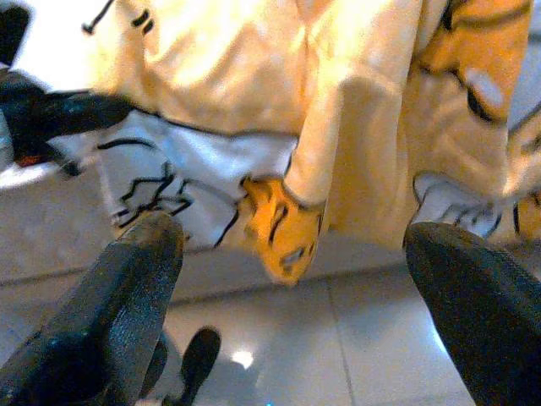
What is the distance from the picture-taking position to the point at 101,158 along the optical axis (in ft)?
1.056

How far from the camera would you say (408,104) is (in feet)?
0.943

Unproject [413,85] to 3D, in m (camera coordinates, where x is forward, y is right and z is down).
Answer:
(0.275, 0.116, -0.093)

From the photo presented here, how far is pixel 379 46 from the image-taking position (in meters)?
0.231

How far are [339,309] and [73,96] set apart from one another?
0.621 metres

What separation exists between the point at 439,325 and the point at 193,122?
257mm

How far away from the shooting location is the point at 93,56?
28.1 centimetres

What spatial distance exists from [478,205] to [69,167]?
42.7cm

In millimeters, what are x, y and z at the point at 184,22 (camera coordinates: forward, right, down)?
(266, -66, -139)

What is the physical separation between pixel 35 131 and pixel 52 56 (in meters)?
0.080

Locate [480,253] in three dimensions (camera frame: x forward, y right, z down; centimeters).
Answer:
(7.5, 4.6, 1.1)

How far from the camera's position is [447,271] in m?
0.081

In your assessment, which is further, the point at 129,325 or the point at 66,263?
the point at 66,263

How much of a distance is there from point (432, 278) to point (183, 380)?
0.699 m

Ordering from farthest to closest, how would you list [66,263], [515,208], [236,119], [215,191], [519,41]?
[66,263] → [515,208] → [215,191] → [236,119] → [519,41]

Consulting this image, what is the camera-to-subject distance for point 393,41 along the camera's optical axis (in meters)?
0.231

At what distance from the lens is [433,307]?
89mm

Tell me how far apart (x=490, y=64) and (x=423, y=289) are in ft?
0.726

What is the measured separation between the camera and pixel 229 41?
10.28 inches

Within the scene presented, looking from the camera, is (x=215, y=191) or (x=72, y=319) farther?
(x=215, y=191)

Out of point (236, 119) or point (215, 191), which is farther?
point (215, 191)

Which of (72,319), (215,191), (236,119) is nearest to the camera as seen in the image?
(72,319)

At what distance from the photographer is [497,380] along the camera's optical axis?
0.221 feet
